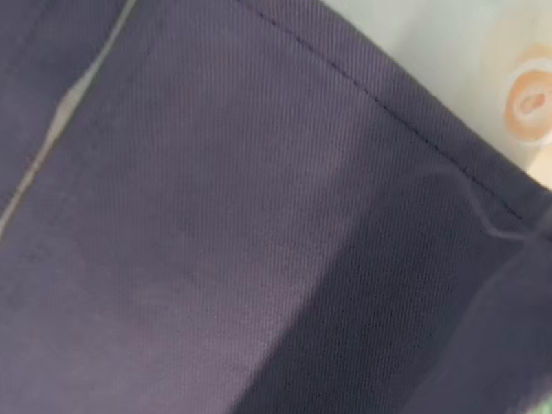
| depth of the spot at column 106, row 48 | 16.6 cm |
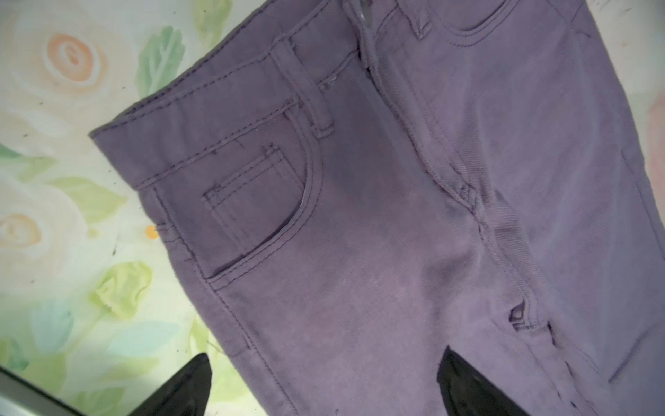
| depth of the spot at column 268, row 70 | 15.0 cm |
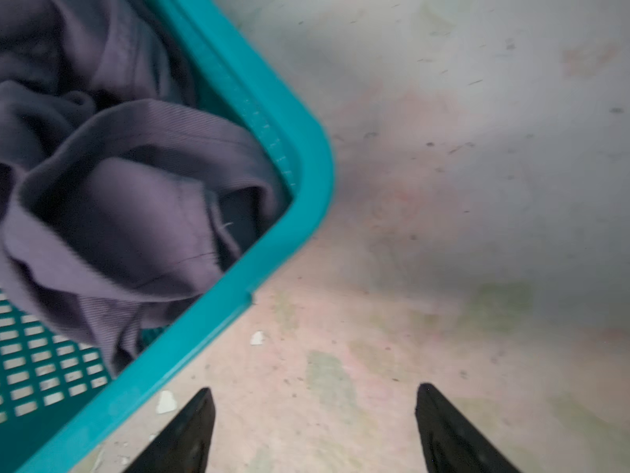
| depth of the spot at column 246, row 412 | 20.1 cm |
